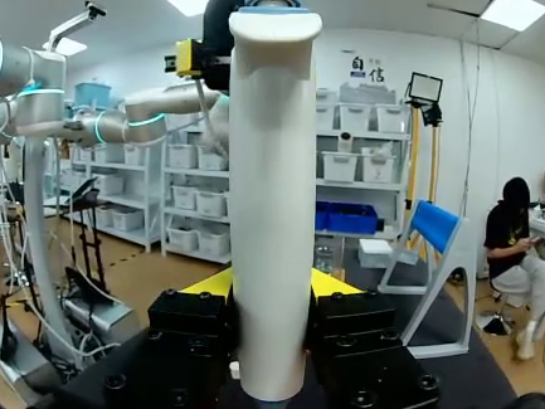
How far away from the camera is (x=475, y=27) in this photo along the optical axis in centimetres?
166.9

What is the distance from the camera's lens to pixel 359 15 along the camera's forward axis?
6.831 feet

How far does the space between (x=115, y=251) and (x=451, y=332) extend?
3.118 metres

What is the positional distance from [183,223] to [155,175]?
67.8 cm

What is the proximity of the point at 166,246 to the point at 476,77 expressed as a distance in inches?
155.11

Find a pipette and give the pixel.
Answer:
[271, 131]

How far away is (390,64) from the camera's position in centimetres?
232.7

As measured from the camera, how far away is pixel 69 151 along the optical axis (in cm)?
309.0

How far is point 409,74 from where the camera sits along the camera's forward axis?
2289 millimetres

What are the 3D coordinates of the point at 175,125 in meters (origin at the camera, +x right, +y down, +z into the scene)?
(-0.997, -0.793, 2.507)

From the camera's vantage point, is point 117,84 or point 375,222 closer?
point 375,222

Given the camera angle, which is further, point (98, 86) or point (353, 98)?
point (98, 86)

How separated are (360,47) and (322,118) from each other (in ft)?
3.534

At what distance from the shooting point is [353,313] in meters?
0.076

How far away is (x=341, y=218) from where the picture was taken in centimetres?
211.5

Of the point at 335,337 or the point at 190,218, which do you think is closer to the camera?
the point at 335,337

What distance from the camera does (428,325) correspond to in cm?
48.5

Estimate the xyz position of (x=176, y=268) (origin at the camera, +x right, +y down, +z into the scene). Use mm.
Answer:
(-938, 652, 2466)
